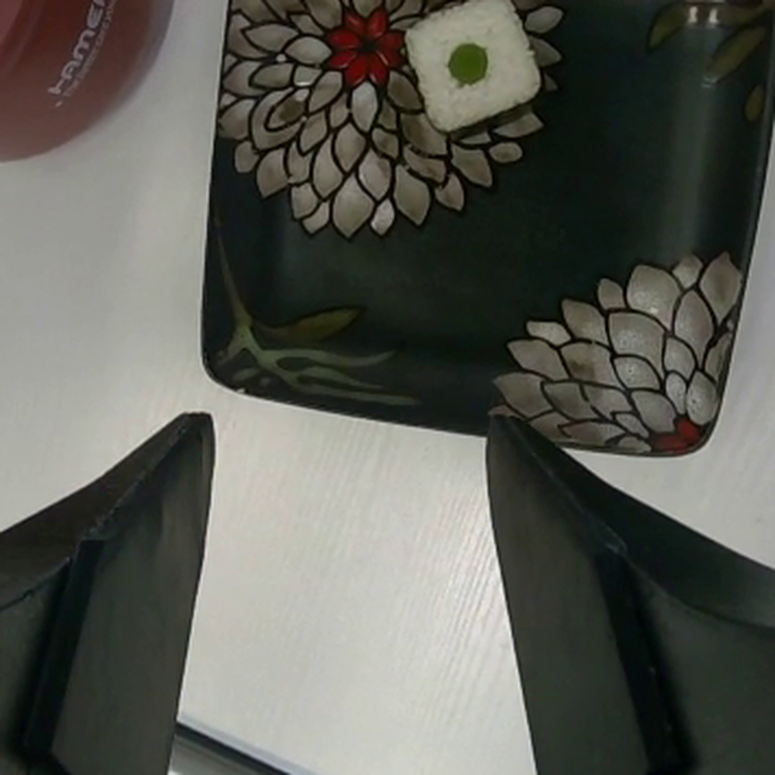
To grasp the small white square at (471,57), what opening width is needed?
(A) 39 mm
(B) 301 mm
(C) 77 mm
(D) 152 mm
(A) 39 mm

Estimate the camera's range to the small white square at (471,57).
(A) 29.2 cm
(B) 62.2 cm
(A) 29.2 cm

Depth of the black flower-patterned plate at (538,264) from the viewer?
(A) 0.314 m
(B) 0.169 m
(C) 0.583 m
(A) 0.314 m

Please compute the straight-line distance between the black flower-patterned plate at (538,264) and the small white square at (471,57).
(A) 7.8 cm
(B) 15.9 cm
(A) 7.8 cm

